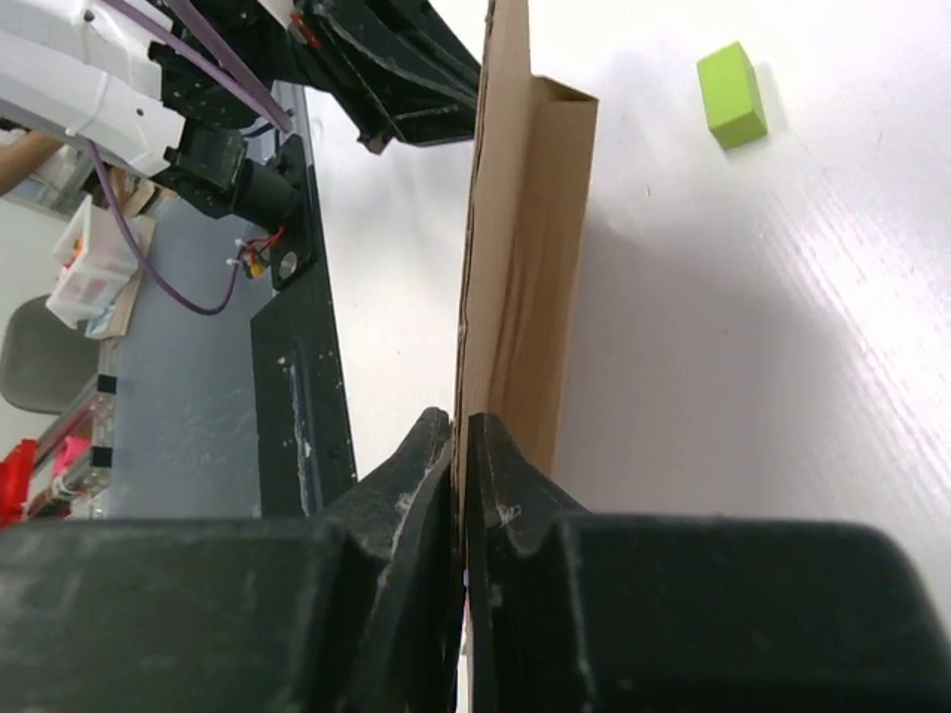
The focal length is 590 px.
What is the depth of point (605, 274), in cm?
37.2
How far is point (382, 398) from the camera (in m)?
0.483
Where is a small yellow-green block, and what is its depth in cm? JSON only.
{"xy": [728, 77], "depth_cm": 32.3}
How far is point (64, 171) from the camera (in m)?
1.432
